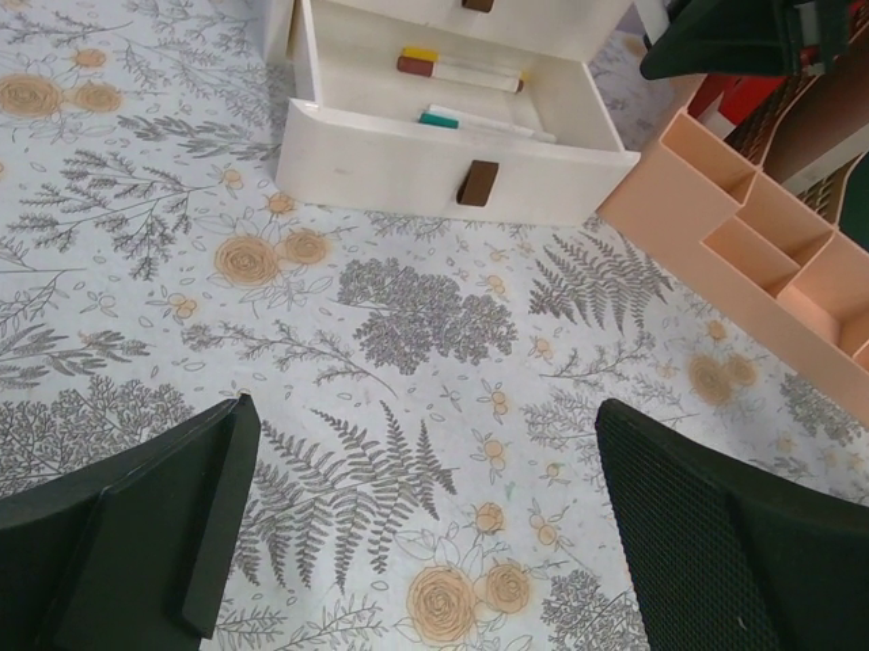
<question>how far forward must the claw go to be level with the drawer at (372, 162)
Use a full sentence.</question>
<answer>The forward distance from the fingertips along the tool axis to the drawer at (372, 162) is 10.0 inches.</answer>
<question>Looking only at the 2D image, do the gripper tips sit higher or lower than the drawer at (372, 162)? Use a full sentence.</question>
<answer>The gripper tips are lower in the 2D image.</answer>
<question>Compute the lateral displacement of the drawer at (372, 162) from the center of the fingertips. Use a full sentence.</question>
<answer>The arm's lateral step to align the jaws with the drawer at (372, 162) is 1.5 inches to the left.</answer>
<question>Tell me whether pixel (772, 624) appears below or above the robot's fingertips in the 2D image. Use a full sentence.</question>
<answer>Pixel (772, 624) appears below the robot's fingertips in the 2D image.</answer>
